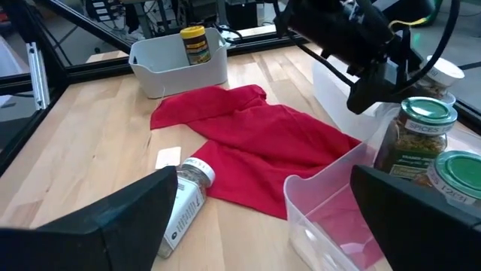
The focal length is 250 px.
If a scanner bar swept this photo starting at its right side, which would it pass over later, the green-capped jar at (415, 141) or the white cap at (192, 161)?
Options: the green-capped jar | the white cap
the white cap
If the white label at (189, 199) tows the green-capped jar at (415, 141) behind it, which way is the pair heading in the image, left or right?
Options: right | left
left
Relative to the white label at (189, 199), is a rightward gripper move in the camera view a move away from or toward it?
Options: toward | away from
away from
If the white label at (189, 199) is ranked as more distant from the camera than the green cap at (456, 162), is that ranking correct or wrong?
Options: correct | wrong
correct
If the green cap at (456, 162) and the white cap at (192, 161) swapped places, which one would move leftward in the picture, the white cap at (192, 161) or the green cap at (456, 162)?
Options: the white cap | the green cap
the green cap
